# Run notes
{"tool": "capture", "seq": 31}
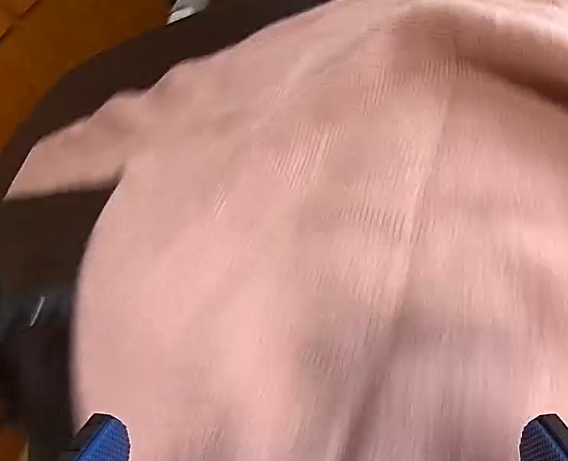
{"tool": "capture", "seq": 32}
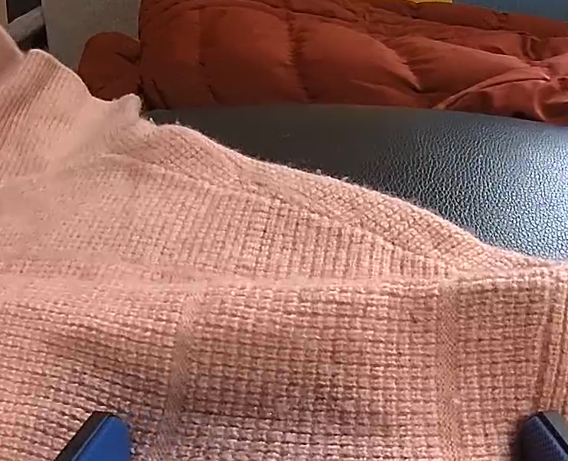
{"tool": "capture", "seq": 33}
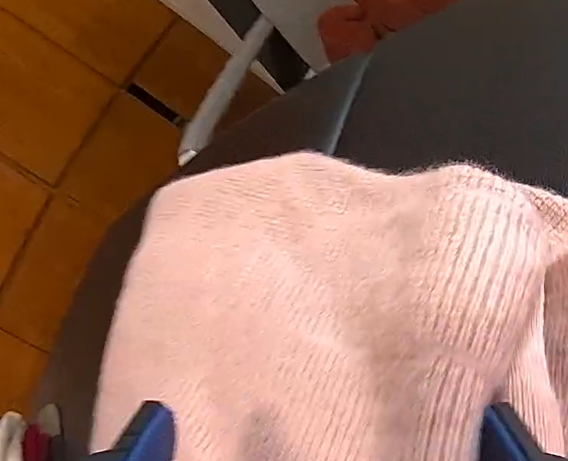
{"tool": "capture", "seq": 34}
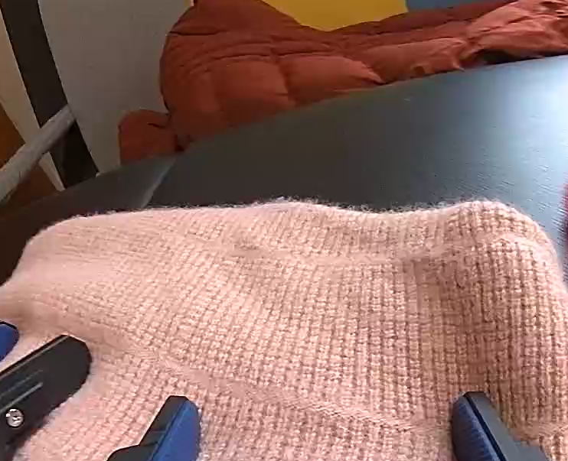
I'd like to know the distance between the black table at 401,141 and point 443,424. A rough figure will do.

8 inches

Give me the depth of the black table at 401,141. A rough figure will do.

11 inches

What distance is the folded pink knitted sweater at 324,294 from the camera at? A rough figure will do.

6 inches

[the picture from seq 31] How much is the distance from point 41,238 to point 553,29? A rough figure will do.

20 inches

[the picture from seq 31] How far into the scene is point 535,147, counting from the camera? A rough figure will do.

8 inches

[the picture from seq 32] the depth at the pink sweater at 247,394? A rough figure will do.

4 inches

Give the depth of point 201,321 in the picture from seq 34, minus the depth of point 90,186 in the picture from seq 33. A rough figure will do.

-44 inches

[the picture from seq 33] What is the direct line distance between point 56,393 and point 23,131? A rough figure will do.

31 inches

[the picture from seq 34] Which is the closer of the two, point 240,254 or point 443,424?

Point 443,424

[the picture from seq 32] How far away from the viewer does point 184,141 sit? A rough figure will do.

8 inches

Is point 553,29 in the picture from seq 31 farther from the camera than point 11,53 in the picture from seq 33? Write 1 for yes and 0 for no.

0

